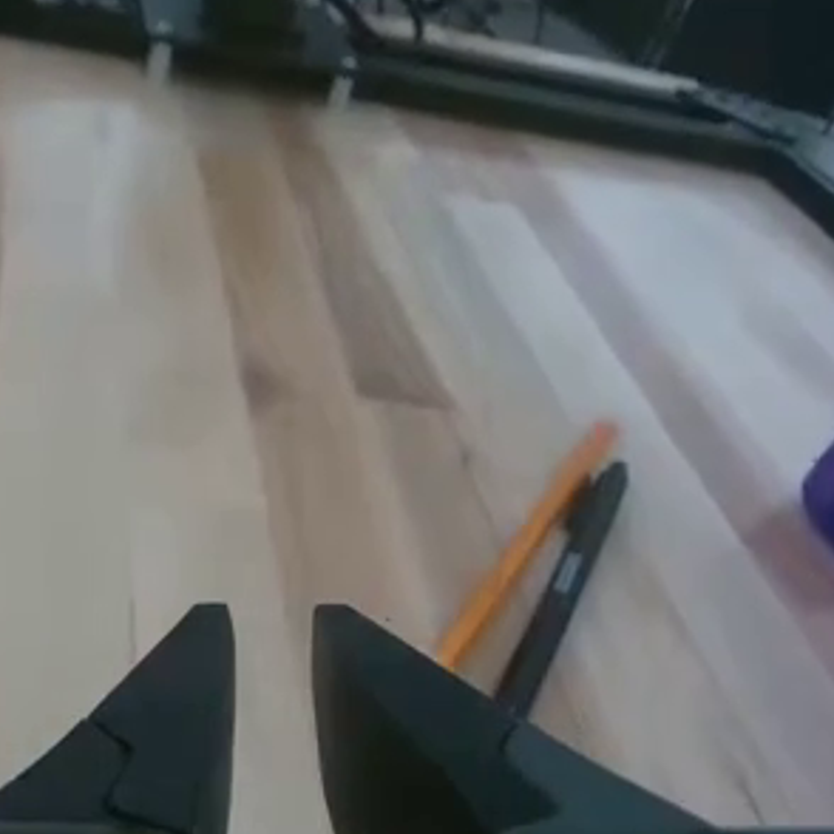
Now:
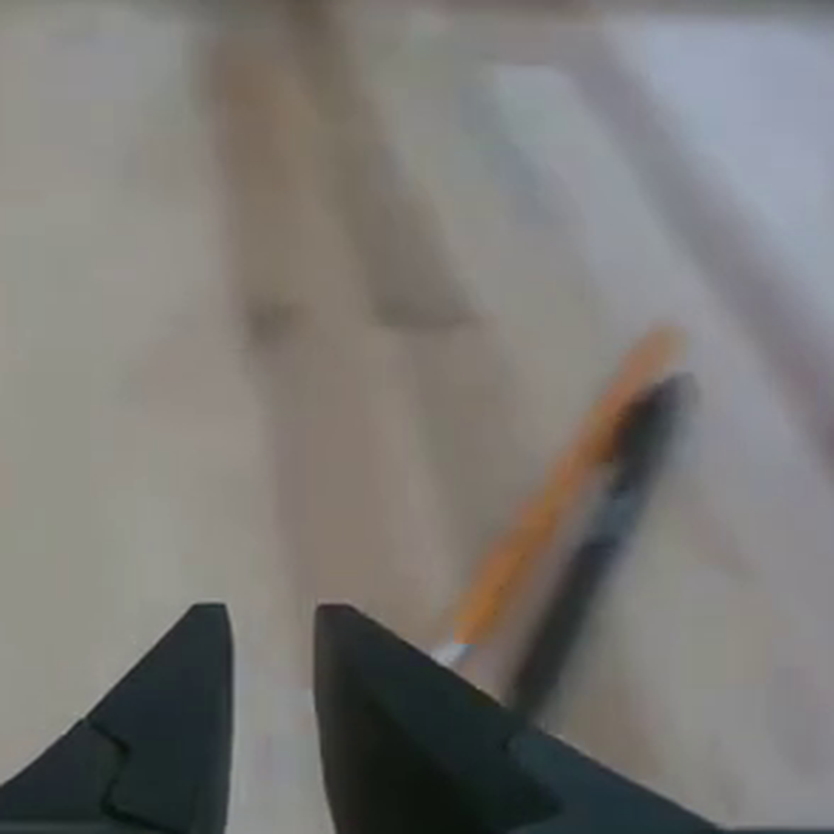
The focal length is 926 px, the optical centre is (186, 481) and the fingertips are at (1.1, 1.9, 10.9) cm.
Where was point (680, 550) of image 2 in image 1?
[626, 610]
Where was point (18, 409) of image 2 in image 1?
[38, 441]
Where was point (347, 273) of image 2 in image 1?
[332, 351]
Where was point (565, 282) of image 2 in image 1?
[521, 378]
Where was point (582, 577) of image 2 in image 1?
[547, 623]
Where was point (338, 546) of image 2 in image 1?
[331, 582]
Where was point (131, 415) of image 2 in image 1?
[141, 455]
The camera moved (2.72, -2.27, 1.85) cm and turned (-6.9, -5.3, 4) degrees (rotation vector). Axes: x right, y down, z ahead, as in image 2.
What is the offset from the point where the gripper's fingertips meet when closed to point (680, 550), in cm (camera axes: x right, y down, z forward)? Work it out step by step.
In image 1: (626, 610)
Lens distortion: small
With the camera's turn undone = (626, 610) rotated by (6.9, 5.3, -4) degrees = (737, 466)
Parallax in y = 466 − 550 = -84 px
Pixels from centre = 466 − 481 = -15 px
Depth = (focal length × move down − pixels from centre × move ahead) ÷ parallax = (926 × (-2.27) − (-15) × 1.85) ÷ (-84) = (-2102.02 − (-27.75)) ÷ (-84) = -2074.27 ÷ (-84) = 24.7 cm
Right of the camera = (x − centre x) × depth ÷ focal length = (680 − 186) × 24.7 ÷ 926 = 13.2 cm
Down from the camera = (y − centre y) × depth ÷ focal length = (550 − 481) × 24.7 ÷ 926 = 1.8 cm
Offset = (right, down, depth) − fingertips = (13.2, 1.8, 24.7) − (1.1, 1.9, 10.9) = (12.1, -0.1, 13.8) cm
If I closed now, would that point be between the fingertips? no
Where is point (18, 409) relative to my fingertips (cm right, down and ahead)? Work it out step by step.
In image 1: (38, 441)
Lens distortion: small
With the camera's turn undone = (38, 441) rotated by (6.9, 5.3, -4) degrees = (117, 337)
Parallax in x = 117 − 18 = 99 px
Pixels from centre = 117 − 186 = -69 px
Depth = (focal length × move right − pixels from centre × move ahead) ÷ parallax = (926 × 2.72 − (-69) × 1.85) ÷ 99 = (2518.72 − (-127.65)) ÷ 99 = 2646.37 ÷ 99 = 26.7 cm
Right of the camera = (x − centre x) × depth ÷ focal length = (18 − 186) × 26.7 ÷ 926 = -4.8 cm
Down from the camera = (y − centre y) × depth ÷ focal length = (409 − 481) × 26.7 ÷ 926 = -2.1 cm
Offset = (right, down, depth) − fingertips = (-4.8, -2.1, 26.7) − (1.1, 1.9, 10.9) = (-5.9, -4.0, 15.8) cm
If I closed now, would that point be between the fingertips? no
